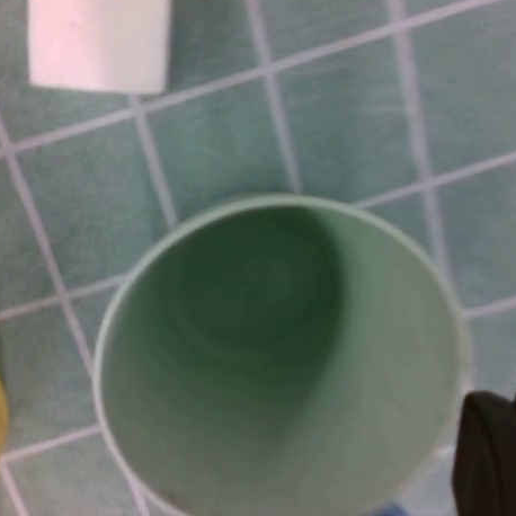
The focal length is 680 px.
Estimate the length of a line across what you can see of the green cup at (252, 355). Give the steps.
Actual size ≈ 7.7 cm
Endpoints: (97, 355), (468, 355)
Size in the image = 468 - 97 = 371 px
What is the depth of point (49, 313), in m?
0.213
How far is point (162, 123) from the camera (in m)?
0.200
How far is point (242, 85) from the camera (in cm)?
19.8
